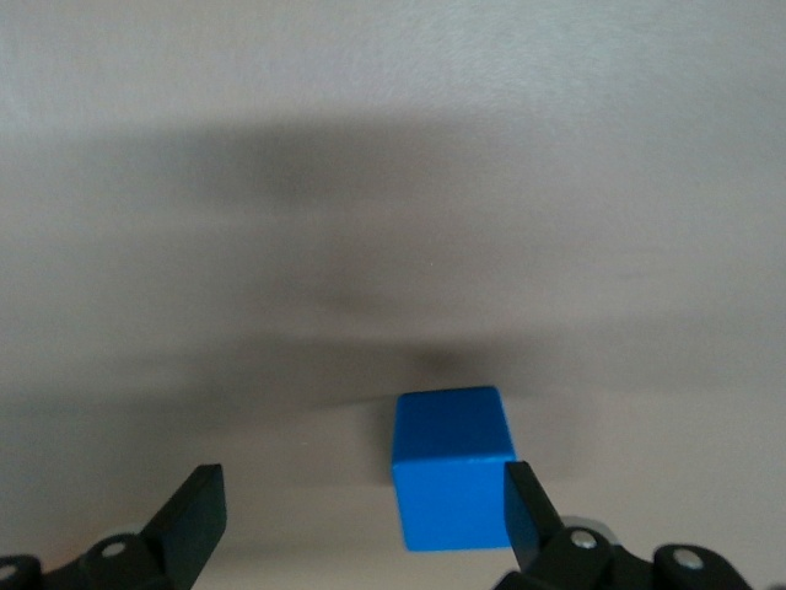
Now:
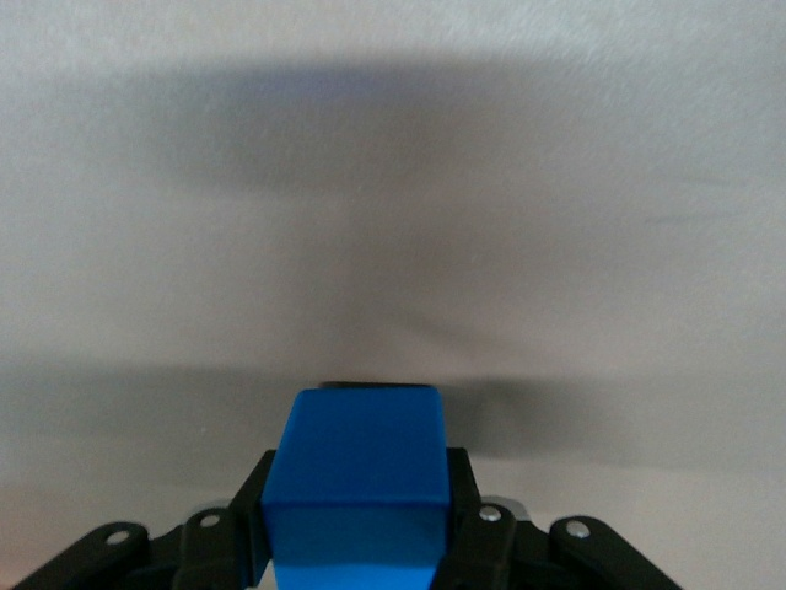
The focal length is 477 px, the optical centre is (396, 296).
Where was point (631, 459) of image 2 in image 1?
[620, 442]
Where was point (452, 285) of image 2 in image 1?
[492, 327]
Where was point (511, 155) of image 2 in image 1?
[531, 242]
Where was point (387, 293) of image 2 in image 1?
[447, 334]
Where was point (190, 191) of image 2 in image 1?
[310, 270]
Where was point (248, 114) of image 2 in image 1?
[356, 220]
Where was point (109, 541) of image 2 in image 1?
on the gripper
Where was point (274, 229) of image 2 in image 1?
[369, 294]
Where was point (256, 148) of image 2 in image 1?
[360, 241]
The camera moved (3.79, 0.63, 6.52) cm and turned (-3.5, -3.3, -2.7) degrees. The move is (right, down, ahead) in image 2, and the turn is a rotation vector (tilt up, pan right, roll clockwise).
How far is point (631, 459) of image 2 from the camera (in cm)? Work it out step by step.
Same point in image 1: (620, 442)
Lens distortion: small
With the camera's turn undone = (620, 442) rotated by (3.5, 3.3, 2.7) degrees = (644, 425)
Parallax in y = 425 - 459 = -34 px
Pixels from centre = 425 - 296 = 129 px
Depth = (focal length * move down - pixels from centre * move ahead) / parallax = (477 * 0.63 - 129 * 6.52) / (-34) = (300.51 - 841.08) / (-34) = -540.57 / (-34) = 15.9 cm
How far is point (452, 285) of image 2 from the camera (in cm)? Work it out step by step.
Same point in image 1: (492, 327)
Lens distortion: small
With the camera's turn undone = (492, 327) rotated by (3.5, 3.3, 2.7) degrees = (520, 303)
Parallax in x = 520 - 452 = 68 px
Pixels from centre = 520 - 396 = 124 px
Depth = (focal length * move right - pixels from centre * move ahead) / parallax = (477 * 3.79 - 124 * 6.52) / 68 = (1807.83 - 808.48) / 68 = 999.35 / 68 = 14.7 cm
